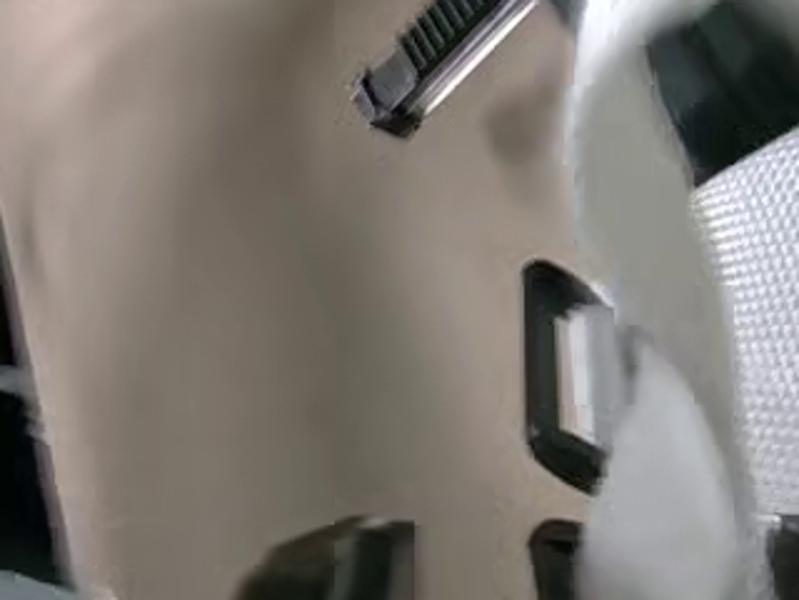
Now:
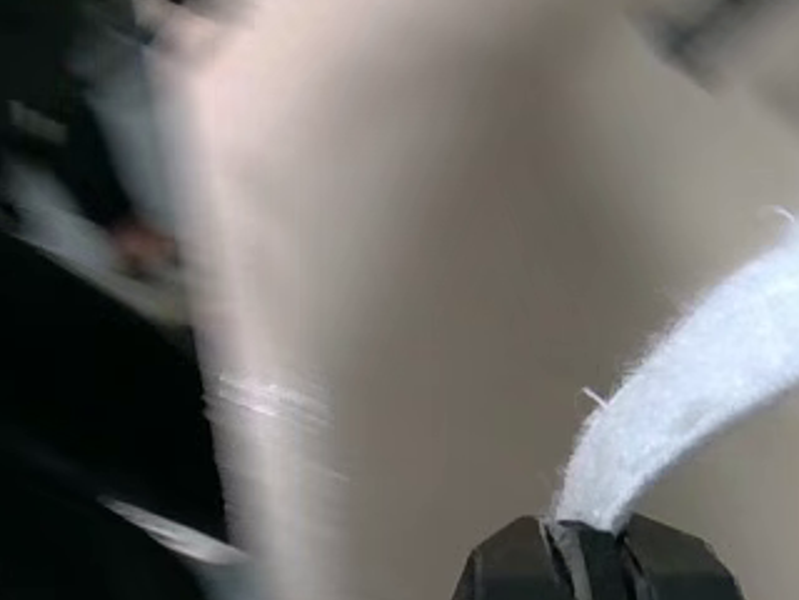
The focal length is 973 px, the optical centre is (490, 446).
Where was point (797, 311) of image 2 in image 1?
moved
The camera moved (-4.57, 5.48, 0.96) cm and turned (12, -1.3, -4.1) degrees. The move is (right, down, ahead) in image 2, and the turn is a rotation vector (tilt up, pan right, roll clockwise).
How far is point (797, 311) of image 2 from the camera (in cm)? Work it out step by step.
Match in image 1: it moved, so can't triangulate
Depth ≈ 8.4 cm
